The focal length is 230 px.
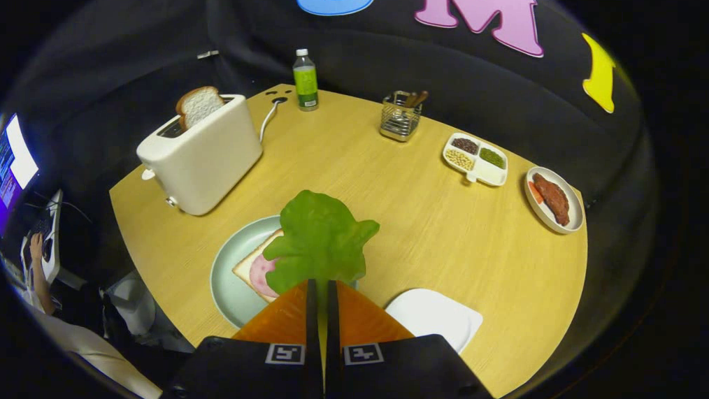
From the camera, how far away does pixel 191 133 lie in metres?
0.26

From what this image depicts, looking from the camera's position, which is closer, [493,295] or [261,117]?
[493,295]

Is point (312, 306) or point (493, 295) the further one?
point (493, 295)

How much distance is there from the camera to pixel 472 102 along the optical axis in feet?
1.74

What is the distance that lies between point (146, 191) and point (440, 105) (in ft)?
2.77

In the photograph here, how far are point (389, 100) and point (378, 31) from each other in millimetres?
302

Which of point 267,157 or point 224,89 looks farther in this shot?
point 224,89

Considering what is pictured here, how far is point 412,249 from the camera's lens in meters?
0.33

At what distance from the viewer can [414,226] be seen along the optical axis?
353 millimetres

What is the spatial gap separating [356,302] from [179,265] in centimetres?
33.8

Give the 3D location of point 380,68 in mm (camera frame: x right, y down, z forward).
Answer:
(94, -457, 596)

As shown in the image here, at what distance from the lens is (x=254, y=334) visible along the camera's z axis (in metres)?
0.07

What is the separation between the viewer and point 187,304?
24.1 cm

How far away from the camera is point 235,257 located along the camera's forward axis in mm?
273

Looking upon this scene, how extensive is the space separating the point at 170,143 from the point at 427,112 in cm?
66.7

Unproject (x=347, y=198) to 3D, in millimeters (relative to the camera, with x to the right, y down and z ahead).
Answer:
(-12, -1, 389)

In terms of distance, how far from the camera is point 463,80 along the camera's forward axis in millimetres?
493

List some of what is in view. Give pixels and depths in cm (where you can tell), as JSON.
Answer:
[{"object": "floppy green lettuce leaf", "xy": [319, 241]}, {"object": "white square tray", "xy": [435, 316], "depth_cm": 24.7}, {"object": "light wooden table", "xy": [432, 241], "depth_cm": 33.4}, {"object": "pink ham round", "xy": [259, 267], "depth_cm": 25.5}, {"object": "small green-labelled bottle", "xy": [306, 81], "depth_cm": 53.1}, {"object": "white plastic toaster", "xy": [200, 161], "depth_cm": 29.1}]
